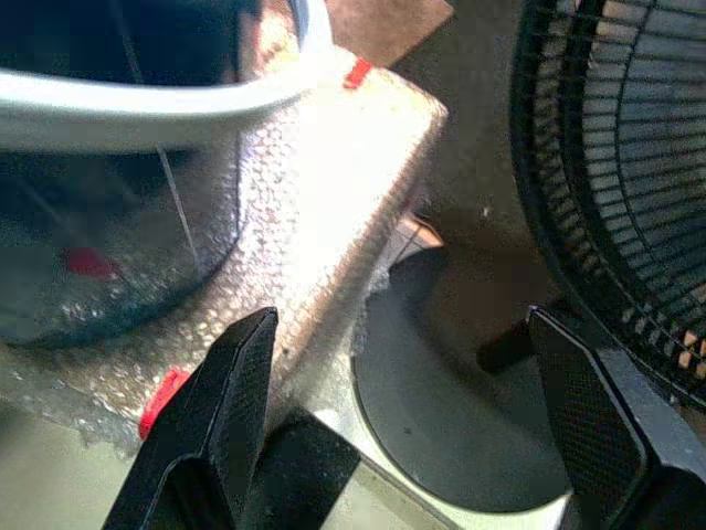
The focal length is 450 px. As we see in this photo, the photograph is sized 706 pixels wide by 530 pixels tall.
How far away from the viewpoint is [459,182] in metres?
0.66

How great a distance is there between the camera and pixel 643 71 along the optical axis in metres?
0.25

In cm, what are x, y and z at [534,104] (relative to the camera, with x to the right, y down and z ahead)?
(11.1, -9.9, 27.3)

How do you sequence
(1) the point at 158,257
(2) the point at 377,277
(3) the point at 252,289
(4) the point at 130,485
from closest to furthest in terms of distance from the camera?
(4) the point at 130,485, (1) the point at 158,257, (3) the point at 252,289, (2) the point at 377,277

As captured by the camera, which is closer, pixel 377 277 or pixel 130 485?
pixel 130 485

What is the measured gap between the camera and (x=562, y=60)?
0.844 feet

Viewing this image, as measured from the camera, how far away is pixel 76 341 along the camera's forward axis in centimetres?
25.9

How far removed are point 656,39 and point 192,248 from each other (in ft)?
0.90

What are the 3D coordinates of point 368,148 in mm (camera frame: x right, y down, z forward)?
(13, -101, 385)

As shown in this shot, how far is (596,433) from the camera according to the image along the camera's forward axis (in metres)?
0.08

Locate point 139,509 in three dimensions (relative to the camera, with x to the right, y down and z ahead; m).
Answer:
(-0.029, 0.034, 0.062)

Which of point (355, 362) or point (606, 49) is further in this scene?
point (355, 362)

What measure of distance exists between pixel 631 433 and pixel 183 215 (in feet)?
0.65

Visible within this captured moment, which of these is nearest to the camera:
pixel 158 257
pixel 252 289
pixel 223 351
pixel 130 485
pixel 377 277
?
pixel 130 485

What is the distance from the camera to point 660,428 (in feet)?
0.23

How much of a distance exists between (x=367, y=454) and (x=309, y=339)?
0.33 metres

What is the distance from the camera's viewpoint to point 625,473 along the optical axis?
70mm

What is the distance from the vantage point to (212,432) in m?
0.07

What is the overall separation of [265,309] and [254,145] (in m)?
0.28

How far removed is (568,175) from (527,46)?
0.269ft

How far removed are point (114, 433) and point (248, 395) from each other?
246 mm

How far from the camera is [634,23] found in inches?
9.16
